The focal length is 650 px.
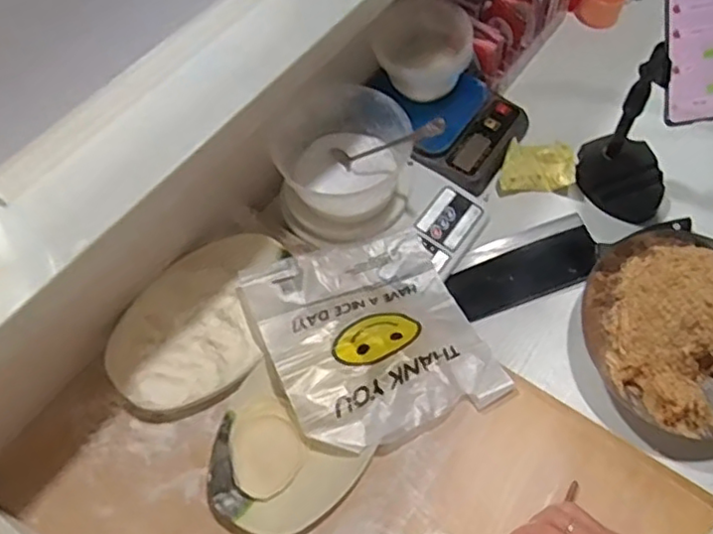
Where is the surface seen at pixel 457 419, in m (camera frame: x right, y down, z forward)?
(0.101, 0.148, 0.631)

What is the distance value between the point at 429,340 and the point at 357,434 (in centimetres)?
11.8

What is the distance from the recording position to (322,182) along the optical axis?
0.74 m

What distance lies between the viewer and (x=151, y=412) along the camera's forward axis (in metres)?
0.66

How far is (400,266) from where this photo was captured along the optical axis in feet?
2.37

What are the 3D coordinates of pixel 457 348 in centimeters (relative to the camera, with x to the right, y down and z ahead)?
(10.5, 8.3, 65.4)

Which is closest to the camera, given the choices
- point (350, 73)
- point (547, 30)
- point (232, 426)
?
point (232, 426)

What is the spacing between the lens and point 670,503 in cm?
56.9

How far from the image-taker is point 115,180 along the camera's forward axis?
1.553 feet

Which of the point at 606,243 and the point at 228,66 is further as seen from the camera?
the point at 606,243

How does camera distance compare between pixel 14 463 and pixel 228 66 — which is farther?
pixel 14 463

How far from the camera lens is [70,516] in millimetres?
634

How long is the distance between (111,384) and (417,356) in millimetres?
291

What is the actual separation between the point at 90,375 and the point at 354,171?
1.089ft

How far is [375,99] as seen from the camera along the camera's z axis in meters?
0.70

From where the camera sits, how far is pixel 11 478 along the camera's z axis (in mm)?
635

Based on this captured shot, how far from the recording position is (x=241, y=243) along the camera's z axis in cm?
71.3

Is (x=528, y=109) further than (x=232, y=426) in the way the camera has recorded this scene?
Yes

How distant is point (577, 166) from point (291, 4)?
40.5cm

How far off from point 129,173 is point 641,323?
474 mm

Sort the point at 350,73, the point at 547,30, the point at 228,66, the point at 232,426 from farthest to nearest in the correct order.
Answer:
the point at 547,30
the point at 350,73
the point at 232,426
the point at 228,66

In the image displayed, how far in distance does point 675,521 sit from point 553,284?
26.8 centimetres

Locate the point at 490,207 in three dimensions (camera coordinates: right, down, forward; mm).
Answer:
(165, -72, 771)
